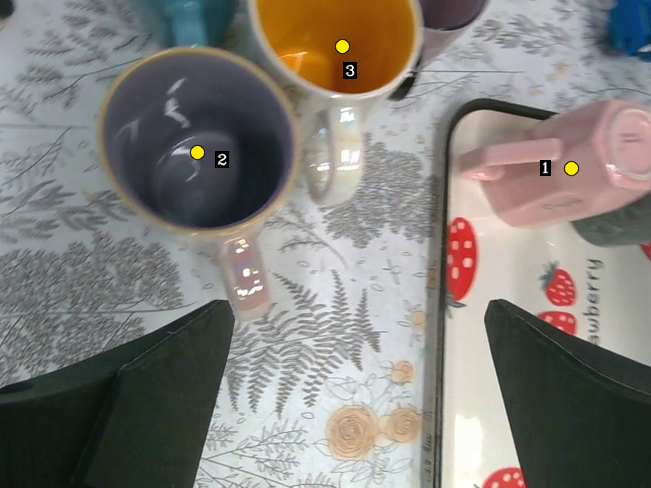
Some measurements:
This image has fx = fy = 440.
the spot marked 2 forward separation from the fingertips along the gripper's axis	16.1 centimetres
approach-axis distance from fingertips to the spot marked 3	21.7 centimetres
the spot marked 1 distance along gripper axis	14.0 centimetres
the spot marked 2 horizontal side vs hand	left
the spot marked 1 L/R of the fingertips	right
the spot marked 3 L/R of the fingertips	left
